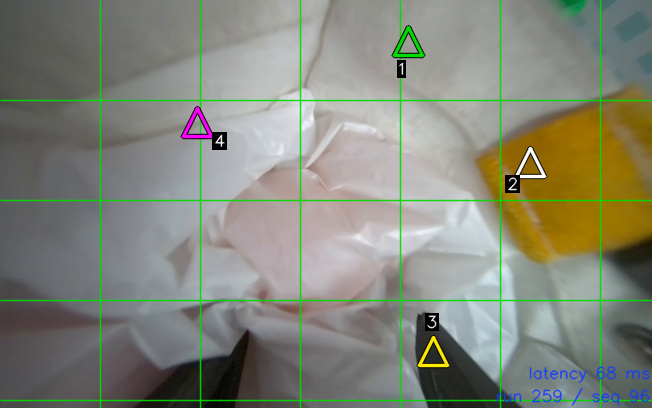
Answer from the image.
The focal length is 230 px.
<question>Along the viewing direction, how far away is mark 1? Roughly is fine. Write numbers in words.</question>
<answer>seven centimetres</answer>
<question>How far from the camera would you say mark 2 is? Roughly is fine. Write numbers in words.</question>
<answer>six centimetres</answer>
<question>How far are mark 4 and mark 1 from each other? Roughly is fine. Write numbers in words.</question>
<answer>six centimetres</answer>
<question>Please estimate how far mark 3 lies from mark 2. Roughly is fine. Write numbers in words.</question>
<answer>six centimetres</answer>
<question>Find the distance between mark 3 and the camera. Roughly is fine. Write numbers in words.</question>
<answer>seven centimetres</answer>
